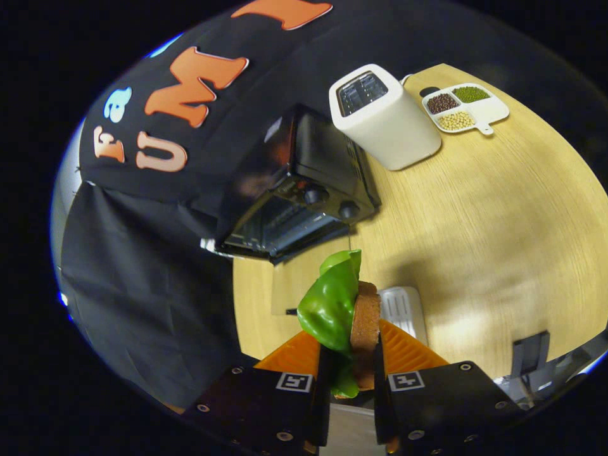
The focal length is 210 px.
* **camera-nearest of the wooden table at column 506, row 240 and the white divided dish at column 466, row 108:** the wooden table
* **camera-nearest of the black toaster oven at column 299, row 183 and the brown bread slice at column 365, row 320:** the brown bread slice
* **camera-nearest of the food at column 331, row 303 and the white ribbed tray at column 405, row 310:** the food
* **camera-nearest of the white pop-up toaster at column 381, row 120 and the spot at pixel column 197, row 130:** the white pop-up toaster at column 381, row 120
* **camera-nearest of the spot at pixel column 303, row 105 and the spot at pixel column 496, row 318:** the spot at pixel column 496, row 318
